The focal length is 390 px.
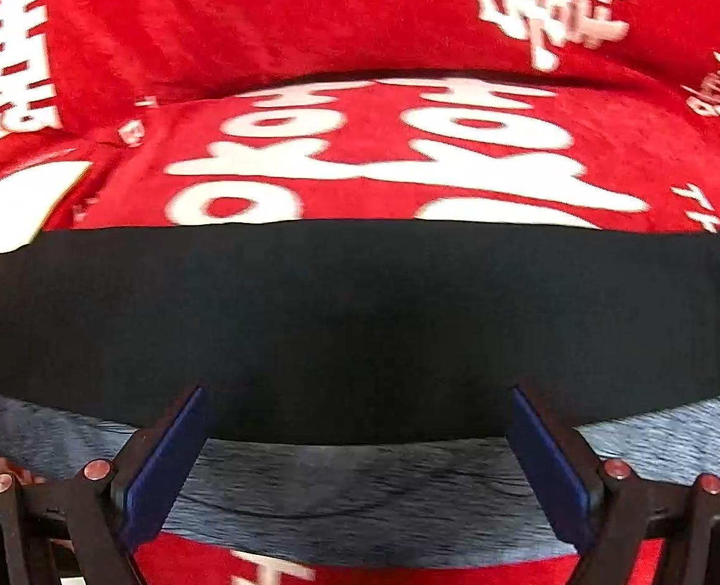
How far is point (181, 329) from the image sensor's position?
0.19 meters

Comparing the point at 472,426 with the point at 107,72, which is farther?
the point at 107,72

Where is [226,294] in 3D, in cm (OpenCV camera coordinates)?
(-7.0, 0.1, 19.5)

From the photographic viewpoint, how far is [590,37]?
1.021 ft

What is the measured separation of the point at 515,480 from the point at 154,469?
135 mm

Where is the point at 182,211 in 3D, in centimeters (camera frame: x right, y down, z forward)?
(-14.3, -6.5, 28.3)

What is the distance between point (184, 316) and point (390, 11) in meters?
0.35

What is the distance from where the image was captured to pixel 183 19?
0.35 meters

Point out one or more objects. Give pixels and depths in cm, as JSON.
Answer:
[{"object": "sofa", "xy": [365, 13], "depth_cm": 32.5}]

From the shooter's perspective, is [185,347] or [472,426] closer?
[472,426]

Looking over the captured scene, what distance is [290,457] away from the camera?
15.4 cm

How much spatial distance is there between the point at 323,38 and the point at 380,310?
1.111 feet

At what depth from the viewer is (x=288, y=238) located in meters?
0.20

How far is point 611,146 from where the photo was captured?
0.26 metres

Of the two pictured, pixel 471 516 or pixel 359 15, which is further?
pixel 359 15

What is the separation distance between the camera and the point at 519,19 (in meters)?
0.30

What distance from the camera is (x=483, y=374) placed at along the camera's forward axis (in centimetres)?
15.5

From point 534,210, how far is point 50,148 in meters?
0.75
